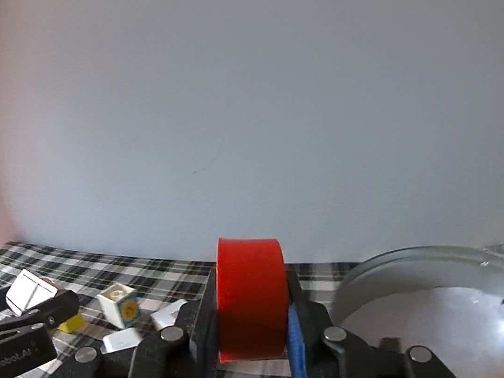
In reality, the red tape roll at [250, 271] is 2.4 cm wide.
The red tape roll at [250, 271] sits 9.7 cm from the camera.
